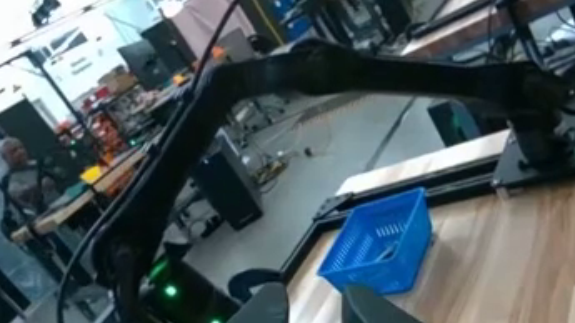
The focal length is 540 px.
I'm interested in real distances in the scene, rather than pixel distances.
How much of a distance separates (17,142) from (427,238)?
379.2 cm

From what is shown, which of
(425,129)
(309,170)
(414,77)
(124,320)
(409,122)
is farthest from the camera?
(309,170)

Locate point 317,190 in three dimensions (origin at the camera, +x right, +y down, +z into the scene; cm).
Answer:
(20.1, 20.5, 368.9)

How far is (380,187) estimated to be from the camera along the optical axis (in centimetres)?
90.1

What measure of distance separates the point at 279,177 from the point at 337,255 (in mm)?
3757

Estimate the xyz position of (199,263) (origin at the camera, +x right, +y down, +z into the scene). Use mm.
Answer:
(-622, 722, 3729)

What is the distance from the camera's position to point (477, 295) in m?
0.556

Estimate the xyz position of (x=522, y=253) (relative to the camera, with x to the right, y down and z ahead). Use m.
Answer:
(0.252, 0.100, 0.580)

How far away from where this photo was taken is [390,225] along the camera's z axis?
754 mm

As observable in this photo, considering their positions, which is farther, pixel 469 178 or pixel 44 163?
pixel 44 163

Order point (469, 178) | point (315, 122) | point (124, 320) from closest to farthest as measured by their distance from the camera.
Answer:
1. point (124, 320)
2. point (469, 178)
3. point (315, 122)

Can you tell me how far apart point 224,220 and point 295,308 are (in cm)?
343.5

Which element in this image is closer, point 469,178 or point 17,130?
point 469,178

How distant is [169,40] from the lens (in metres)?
4.951

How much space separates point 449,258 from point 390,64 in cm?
24.3

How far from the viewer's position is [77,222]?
3.588 metres

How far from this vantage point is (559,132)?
66.4 centimetres

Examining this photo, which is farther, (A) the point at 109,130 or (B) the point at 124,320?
(A) the point at 109,130

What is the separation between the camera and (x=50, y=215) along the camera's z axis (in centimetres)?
344.0

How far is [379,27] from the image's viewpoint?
17.689 ft

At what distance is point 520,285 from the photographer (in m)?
0.536

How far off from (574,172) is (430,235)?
0.182 m

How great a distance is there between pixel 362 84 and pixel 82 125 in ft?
13.268
